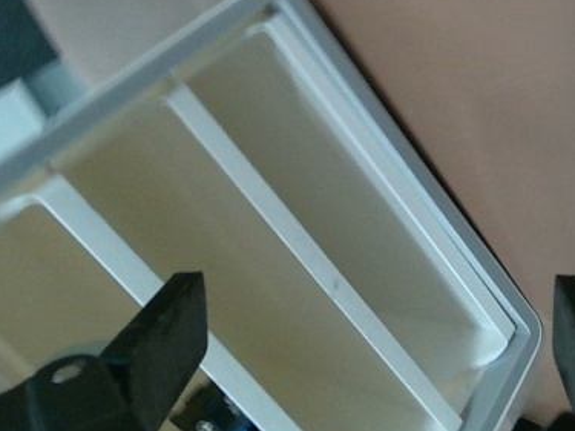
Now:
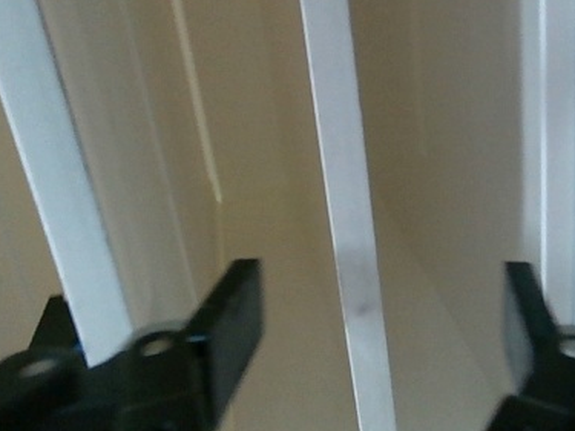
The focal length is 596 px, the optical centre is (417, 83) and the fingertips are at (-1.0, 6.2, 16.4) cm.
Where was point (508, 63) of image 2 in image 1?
[321, 132]
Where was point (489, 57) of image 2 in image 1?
[311, 137]
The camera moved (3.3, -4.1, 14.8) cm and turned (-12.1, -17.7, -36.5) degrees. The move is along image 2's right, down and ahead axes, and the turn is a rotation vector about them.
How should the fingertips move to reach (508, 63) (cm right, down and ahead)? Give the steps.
In image 1: (321, 132)
Lens distortion: small
Without the rotation = (321, 132) rotated by (12.1, 17.7, 36.5) degrees = (524, 3)
Disparity in y = 3 - 63 = -60 px
Pixels from centre = 3 - 83 = -80 px
Depth = (focal length * move down - pixels from centre * move ahead) / disparity = (596 * (-4.1) - (-80) * 14.8) / (-60) = (-2443.6 - (-1184)) / (-60) = -1259.6 / (-60) = 21.0 cm
Right of the camera = (x - centre x) * depth / focal length = (508 - 417) * 21.0 / 596 = 3.2 cm
Down from the camera = (y - centre y) * depth / focal length = (63 - 83) * 21.0 / 596 = -0.7 cm
From the fingertips = (right, down, depth) - fingertips = (3.2, -0.7, 21.0) - (-1.0, 6.2, 16.4) = (4.2, -6.9, 4.6) cm
Would the fingertips close on that exact spot? no
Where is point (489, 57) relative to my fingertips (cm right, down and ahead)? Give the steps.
In image 1: (311, 137)
Lens distortion: small
Without the rotation = (311, 137) rotated by (12.1, 17.7, 36.5) degrees = (513, 2)
Disparity in y = 2 - 57 = -55 px
Pixels from centre = 2 - 83 = -81 px
Depth = (focal length * move down - pixels from centre * move ahead) / disparity = (596 * (-4.1) - (-81) * 14.8) / (-55) = (-2443.6 - (-1198.8)) / (-55) = -1244.8 / (-55) = 22.6 cm
Right of the camera = (x - centre x) * depth / focal length = (489 - 417) * 22.6 / 596 = 2.7 cm
Down from the camera = (y - centre y) * depth / focal length = (57 - 83) * 22.6 / 596 = -1.0 cm
From the fingertips = (right, down, depth) - fingertips = (2.7, -1.0, 22.6) - (-1.0, 6.2, 16.4) = (3.7, -7.2, 6.2) cm
Would the fingertips close on that exact spot? no
